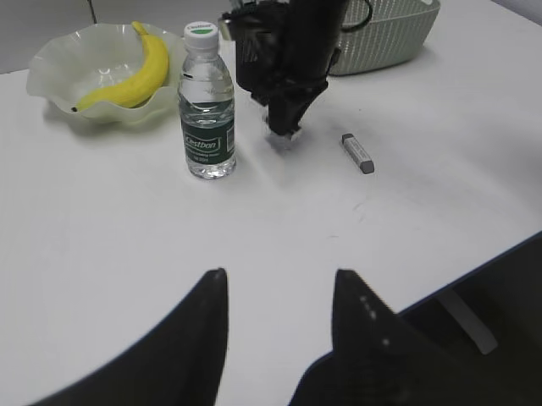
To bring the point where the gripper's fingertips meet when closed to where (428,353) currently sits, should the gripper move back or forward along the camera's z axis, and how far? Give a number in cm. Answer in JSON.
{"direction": "back", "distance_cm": 4.3}

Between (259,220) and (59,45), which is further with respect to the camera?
(59,45)

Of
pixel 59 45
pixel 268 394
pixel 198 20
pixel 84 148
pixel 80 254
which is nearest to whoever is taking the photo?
pixel 268 394

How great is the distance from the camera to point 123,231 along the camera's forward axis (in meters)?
0.430

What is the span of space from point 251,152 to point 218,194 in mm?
81

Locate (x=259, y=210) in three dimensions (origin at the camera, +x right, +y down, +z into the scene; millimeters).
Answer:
(-13, 25, 460)

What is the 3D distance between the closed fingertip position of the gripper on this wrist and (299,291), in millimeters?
282

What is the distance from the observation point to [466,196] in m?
0.490

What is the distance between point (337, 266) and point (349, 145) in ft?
0.585

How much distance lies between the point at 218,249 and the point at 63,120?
0.293 meters

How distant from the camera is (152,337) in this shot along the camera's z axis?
0.268 ft

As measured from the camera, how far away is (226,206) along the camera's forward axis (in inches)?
18.10

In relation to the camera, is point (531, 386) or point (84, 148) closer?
point (84, 148)

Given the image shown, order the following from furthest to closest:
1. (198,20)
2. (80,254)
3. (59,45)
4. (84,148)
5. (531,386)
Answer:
(531,386), (198,20), (59,45), (84,148), (80,254)

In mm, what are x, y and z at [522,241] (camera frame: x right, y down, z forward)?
(269, 58, 450)

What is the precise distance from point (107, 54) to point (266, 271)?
1.382ft

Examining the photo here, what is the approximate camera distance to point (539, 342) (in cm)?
107.8

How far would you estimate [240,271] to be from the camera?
40.4 centimetres

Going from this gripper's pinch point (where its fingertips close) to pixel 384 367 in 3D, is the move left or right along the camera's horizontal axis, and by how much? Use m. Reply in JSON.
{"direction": "right", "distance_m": 0.017}

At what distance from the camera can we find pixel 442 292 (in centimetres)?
40.4

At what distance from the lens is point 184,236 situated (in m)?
0.429

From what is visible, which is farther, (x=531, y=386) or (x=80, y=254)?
(x=531, y=386)

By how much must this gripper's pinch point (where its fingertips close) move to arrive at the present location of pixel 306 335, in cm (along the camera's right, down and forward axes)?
(2.8, 9.7, 24.4)

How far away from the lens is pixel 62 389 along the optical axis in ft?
1.065

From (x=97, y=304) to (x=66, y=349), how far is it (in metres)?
0.043

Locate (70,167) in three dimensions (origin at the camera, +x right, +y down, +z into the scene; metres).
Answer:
(-0.234, -0.024, 0.490)

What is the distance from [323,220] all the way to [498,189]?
0.221 meters
